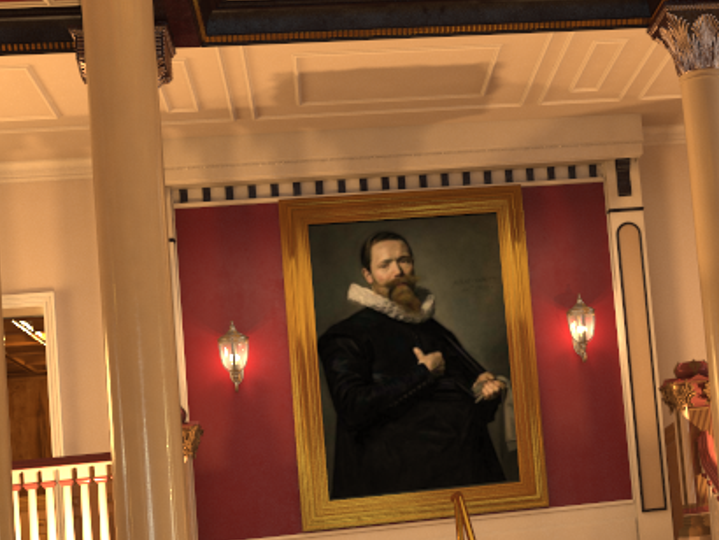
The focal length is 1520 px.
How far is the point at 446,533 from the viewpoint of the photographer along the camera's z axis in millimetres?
15753

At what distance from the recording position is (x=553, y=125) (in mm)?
16130

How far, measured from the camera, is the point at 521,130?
16.1 meters

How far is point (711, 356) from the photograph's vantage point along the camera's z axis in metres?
11.3

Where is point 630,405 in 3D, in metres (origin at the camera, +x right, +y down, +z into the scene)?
(2.88, 1.43, 15.91)

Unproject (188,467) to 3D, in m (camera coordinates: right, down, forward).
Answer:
(-1.28, 1.55, 12.22)

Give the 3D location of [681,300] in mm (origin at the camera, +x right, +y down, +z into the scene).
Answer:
(3523, 323, 16468)

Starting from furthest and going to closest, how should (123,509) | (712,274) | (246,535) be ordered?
(246,535)
(712,274)
(123,509)

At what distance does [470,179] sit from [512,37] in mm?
3166

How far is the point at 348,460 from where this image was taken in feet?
52.0

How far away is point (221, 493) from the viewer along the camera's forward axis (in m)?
15.8

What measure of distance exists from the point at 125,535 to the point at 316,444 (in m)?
8.13

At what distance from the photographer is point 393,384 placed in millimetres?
15998

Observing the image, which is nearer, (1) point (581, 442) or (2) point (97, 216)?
(2) point (97, 216)

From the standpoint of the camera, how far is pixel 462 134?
1609cm

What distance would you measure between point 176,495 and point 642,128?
10.1 meters

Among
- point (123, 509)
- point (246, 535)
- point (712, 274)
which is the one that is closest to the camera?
point (123, 509)

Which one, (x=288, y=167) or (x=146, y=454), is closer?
(x=146, y=454)

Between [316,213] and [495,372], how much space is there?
250 centimetres

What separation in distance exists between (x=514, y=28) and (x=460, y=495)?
3789mm

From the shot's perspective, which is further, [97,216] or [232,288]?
[232,288]

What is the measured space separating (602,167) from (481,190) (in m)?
1.35

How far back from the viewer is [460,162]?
16068 millimetres
